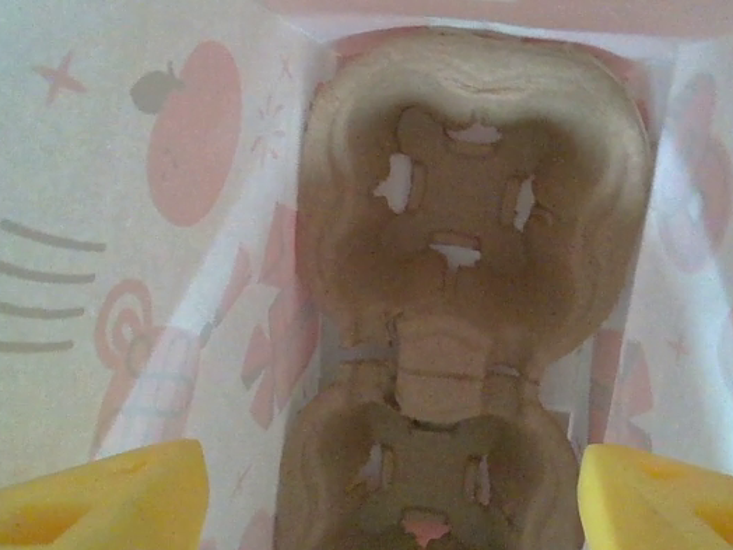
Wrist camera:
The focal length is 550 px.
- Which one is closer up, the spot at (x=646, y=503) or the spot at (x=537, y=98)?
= spot at (x=646, y=503)
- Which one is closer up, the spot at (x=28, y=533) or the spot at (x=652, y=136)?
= spot at (x=28, y=533)
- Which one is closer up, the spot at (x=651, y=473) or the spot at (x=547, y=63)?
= spot at (x=651, y=473)
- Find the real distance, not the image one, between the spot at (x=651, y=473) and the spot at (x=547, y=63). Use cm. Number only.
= 10.7
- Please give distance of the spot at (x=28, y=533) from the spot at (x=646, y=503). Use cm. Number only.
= 7.9
